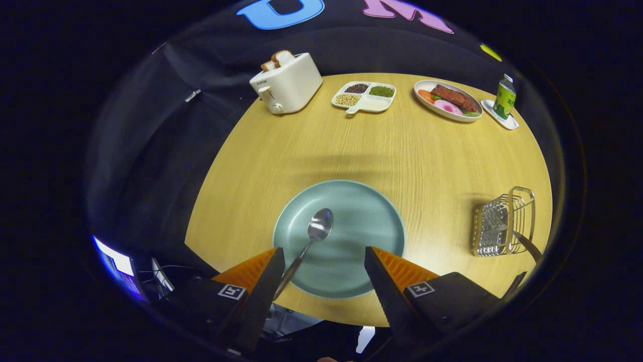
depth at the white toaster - 0.331 metres
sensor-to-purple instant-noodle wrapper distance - purple instant-noodle wrapper not found
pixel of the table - (411, 150)
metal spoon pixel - (314, 234)
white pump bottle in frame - N
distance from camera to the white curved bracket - no white curved bracket in view
